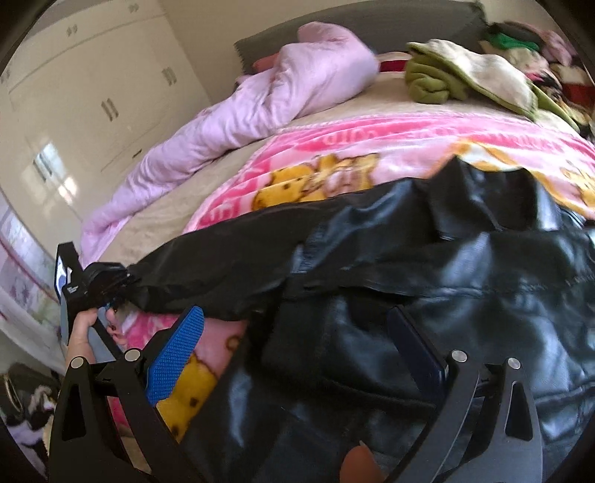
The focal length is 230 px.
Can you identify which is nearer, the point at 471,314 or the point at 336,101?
the point at 471,314

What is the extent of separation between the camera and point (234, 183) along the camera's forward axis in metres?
0.462

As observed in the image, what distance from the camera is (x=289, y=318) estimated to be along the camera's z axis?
0.561 feet

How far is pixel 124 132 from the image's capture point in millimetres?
1440

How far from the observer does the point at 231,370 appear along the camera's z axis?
0.573ft

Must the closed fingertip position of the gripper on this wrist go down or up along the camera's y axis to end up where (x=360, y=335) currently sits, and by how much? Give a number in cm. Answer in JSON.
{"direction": "down", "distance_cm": 2.8}

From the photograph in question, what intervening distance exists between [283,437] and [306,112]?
2.782 ft

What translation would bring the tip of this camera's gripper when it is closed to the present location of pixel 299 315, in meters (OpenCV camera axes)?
(0.002, 0.019, 0.040)

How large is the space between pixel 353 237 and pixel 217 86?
2729mm

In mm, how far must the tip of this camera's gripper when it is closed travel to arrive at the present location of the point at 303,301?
46

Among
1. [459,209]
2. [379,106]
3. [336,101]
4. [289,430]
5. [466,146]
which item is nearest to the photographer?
[289,430]

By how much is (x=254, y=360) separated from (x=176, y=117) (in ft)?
8.418

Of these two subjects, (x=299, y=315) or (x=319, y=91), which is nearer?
(x=299, y=315)

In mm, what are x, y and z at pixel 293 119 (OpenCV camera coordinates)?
(-9, -445, 735)

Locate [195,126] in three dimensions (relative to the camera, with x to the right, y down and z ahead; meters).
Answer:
(-0.322, -0.376, 0.616)

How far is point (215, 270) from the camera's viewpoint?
25.7cm

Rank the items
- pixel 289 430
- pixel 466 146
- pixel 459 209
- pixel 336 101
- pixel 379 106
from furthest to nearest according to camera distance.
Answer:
pixel 336 101 > pixel 379 106 > pixel 466 146 > pixel 459 209 > pixel 289 430

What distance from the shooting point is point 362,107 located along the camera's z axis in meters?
0.628

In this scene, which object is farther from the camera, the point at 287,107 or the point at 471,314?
the point at 287,107

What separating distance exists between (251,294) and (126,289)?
0.785 feet

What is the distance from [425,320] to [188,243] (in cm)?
33.8

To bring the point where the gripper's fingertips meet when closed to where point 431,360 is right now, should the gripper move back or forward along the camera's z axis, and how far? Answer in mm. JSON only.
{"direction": "back", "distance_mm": 65}

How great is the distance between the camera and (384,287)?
157mm

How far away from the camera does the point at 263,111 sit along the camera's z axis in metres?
0.636

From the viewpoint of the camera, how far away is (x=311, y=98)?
66.8cm

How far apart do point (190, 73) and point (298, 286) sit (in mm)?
2929

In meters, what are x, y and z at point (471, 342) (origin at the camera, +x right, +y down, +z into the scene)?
(0.140, 0.078, 0.129)
